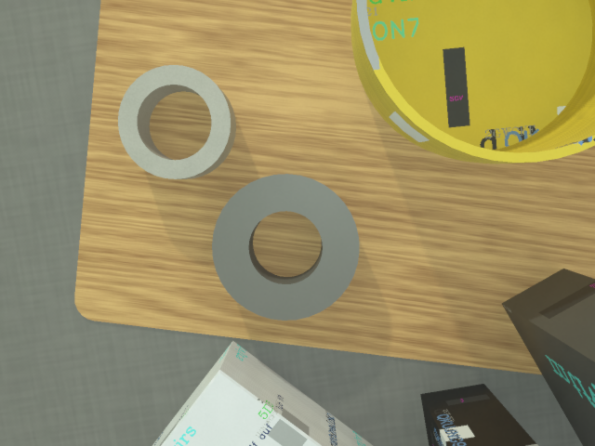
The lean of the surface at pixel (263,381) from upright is 0 degrees.
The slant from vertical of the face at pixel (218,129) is 90 degrees.
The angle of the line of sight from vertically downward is 4 degrees.
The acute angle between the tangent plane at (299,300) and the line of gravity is 90 degrees.
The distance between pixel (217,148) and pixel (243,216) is 3 cm.
